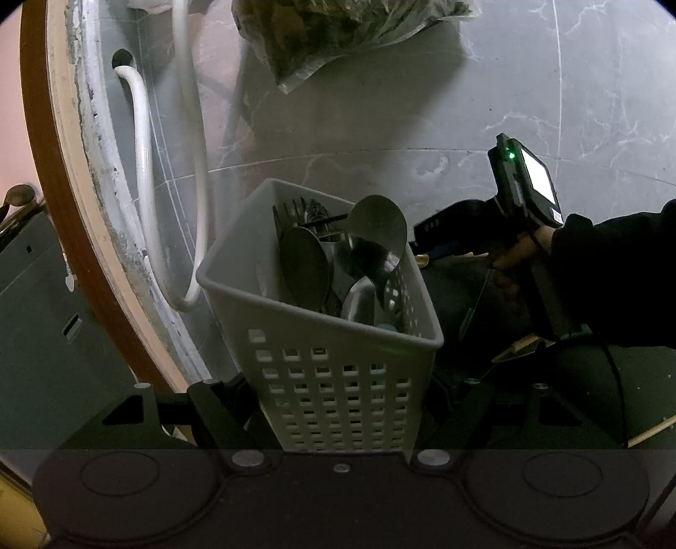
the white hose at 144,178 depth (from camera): 10.2 inches
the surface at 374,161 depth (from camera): 15.8 inches
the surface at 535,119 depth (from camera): 12.9 inches
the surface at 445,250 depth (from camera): 13.3 inches
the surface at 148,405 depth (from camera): 2.8 inches
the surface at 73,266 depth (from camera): 15.1 inches
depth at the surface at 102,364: 25.8 inches
